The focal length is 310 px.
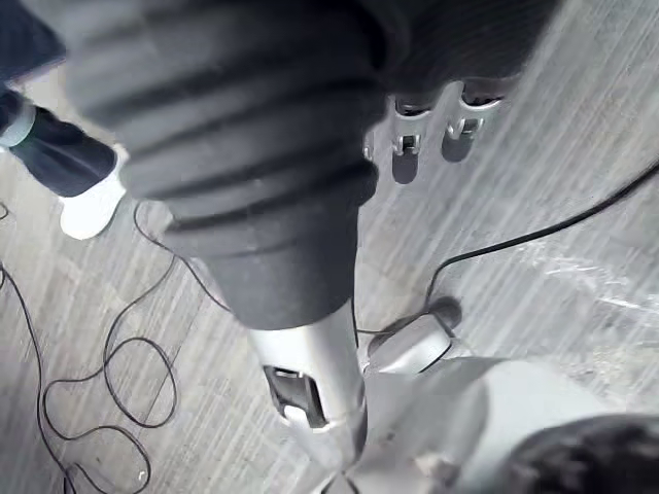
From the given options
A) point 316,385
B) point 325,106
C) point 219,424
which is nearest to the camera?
point 325,106

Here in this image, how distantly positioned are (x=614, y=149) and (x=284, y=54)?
67.3cm

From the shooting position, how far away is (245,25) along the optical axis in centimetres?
7.4

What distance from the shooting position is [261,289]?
117mm

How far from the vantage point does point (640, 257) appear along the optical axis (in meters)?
0.505

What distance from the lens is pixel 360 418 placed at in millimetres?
130

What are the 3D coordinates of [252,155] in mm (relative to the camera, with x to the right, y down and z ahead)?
(-18, -28, 84)

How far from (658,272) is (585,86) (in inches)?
12.94

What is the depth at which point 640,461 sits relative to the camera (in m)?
0.131

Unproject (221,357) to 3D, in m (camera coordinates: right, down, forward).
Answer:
(-0.230, 0.229, 0.732)

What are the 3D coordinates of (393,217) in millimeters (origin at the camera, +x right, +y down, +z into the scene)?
(144, -83, 609)

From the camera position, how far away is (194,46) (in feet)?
0.262

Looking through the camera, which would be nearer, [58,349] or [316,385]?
[316,385]

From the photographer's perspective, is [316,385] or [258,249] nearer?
[258,249]

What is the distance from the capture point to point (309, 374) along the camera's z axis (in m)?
0.125

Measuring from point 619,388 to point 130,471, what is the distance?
3.564 ft

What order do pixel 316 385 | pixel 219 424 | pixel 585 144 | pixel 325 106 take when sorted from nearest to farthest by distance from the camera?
1. pixel 325 106
2. pixel 316 385
3. pixel 585 144
4. pixel 219 424

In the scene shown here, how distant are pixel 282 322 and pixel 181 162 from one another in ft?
0.219

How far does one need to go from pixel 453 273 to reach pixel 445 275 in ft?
0.049

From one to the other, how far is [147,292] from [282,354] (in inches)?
31.19

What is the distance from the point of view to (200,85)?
0.083m

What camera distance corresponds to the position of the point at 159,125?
3.78 inches
